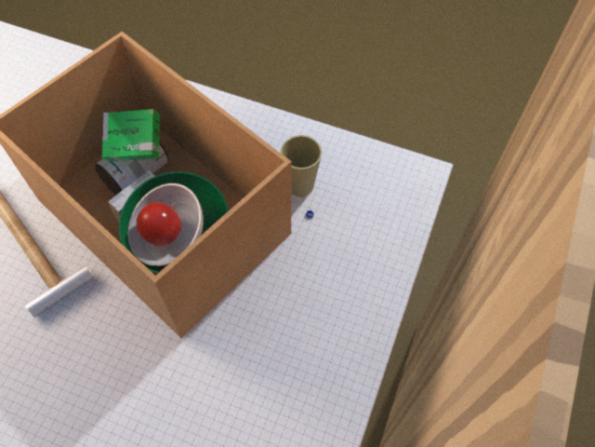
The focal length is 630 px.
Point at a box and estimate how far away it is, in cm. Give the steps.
Pixel: (131, 135)
Edges: (102, 137), (159, 133)
Apparent span = sqrt((159 - 102)^2 + (137 - 133)^2) = 57 px
Physical span: about 9.6 cm
Depth = focal length * physical span / apparent span = 630 * 9.6 / 57 = 106.1 cm
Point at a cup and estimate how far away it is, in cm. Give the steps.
Pixel: (302, 157)
Edges: (297, 136), (312, 191)
Apparent span = sqrt((312 - 297)^2 + (191 - 136)^2) = 57 px
Physical span: about 10.3 cm
Depth = focal length * physical span / apparent span = 630 * 10.3 / 57 = 113.8 cm
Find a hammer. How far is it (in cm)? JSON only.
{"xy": [41, 264], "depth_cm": 104.3}
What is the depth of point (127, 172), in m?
1.086
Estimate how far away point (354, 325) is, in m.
1.022
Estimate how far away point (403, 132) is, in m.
2.207
